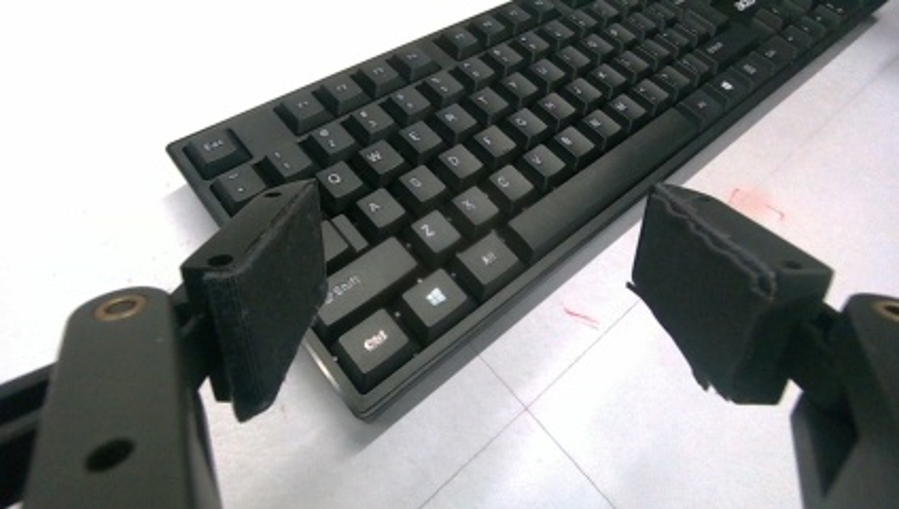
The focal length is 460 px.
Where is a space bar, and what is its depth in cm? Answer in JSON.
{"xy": [541, 227], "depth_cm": 16.7}
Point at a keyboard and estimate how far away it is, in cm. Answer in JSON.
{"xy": [482, 143], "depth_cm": 18.4}
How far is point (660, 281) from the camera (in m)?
0.10
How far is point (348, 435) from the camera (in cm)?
13.9
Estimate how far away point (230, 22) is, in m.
0.24
